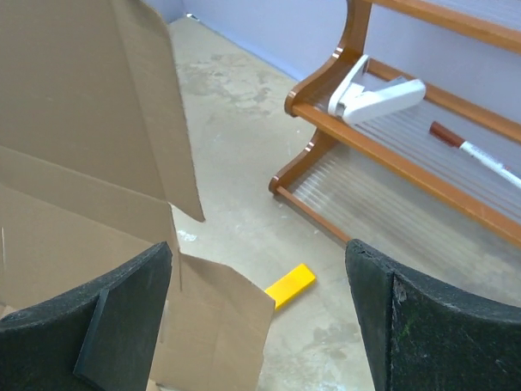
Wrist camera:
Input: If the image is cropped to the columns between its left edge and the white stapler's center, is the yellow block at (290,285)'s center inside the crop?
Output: yes
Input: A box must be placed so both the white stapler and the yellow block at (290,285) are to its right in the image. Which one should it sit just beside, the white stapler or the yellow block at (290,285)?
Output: the yellow block
